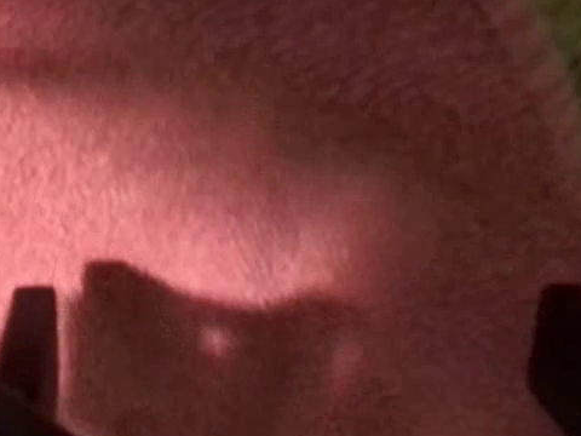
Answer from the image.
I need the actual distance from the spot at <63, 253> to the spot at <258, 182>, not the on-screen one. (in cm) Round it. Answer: 4 cm
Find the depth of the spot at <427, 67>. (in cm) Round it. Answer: 18 cm
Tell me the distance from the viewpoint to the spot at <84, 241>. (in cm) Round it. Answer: 18 cm
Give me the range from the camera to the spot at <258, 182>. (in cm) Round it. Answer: 18 cm
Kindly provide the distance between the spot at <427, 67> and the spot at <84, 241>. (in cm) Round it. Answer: 7 cm
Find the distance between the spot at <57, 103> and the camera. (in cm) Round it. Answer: 17 cm
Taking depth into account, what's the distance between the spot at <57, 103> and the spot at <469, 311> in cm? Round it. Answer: 9 cm
